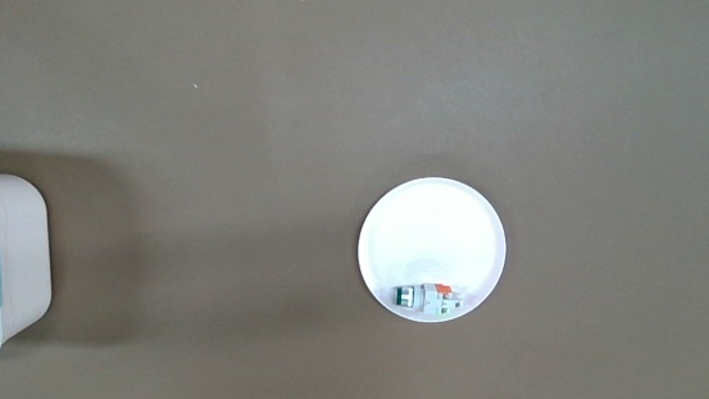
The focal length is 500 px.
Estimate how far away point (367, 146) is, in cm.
61.9
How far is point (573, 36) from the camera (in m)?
0.590
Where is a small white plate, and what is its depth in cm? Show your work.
Location: (432, 231)
Edge pixels: (380, 302), (484, 197)
Size in pixels = √((484 - 380)² + (302 - 197)²) = 148 px
Actual size ≈ 18.6 cm
Distance = focal length × actual size / size in pixels = 500 × 18.6 / 148 = 62.8 cm
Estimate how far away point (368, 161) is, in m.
0.622
